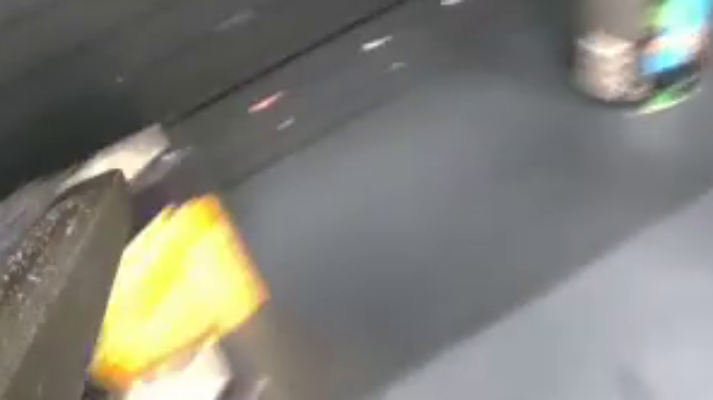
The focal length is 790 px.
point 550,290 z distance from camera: 358 millimeters.
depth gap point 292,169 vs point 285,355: 89 millimeters.
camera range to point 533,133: 430 millimeters.
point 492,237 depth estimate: 387 millimeters.
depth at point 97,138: 396 millimeters.
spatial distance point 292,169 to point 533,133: 136 millimeters.
